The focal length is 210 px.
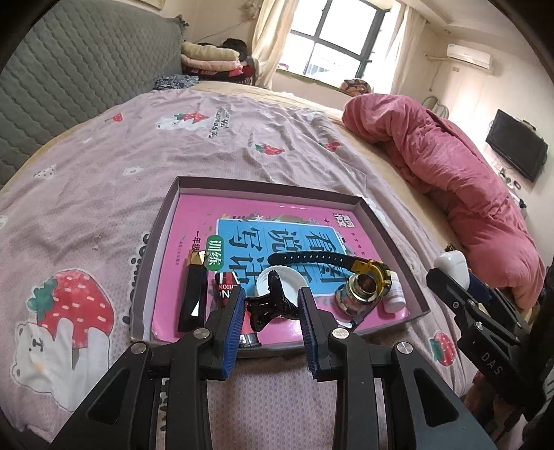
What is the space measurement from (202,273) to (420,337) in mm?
280

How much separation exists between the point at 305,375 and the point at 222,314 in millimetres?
130

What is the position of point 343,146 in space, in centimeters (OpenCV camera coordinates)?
(21.4, -27.8, 58.7)

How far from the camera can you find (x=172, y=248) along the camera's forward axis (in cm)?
22.0

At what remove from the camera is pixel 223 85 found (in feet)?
3.981

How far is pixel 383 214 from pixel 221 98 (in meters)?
0.771

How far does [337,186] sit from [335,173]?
4.6 cm

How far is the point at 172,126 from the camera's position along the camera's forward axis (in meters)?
0.465

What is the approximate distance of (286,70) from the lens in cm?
220.0

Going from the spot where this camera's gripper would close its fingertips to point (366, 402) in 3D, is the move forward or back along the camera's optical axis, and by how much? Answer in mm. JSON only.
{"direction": "back", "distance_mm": 89}

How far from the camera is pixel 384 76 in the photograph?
2.104 metres

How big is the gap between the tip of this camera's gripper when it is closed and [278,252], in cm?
10.2

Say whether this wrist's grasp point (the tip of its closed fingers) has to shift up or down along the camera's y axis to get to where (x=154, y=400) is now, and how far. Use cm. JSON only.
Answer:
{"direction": "down", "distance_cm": 2.4}

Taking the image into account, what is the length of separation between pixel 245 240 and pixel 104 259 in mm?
174

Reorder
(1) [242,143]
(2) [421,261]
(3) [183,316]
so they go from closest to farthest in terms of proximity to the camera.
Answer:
(3) [183,316] < (2) [421,261] < (1) [242,143]

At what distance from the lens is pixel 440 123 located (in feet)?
1.890

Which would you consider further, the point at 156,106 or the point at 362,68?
the point at 362,68

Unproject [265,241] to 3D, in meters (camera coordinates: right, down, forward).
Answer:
(-0.011, 0.005, 0.262)

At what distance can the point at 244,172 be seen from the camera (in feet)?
1.255

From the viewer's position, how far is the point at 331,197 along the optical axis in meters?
0.344

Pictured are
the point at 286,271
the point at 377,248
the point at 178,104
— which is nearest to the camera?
the point at 286,271

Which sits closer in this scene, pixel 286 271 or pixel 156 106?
pixel 286 271

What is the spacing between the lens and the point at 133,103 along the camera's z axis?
0.527 metres

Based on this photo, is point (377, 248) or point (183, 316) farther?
point (377, 248)

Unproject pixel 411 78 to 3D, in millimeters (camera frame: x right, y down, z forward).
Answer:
(2070, -2387, 2022)

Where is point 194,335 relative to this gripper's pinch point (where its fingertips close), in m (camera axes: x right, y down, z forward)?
(-0.031, 0.004, -0.057)

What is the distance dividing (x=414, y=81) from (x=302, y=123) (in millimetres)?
3123
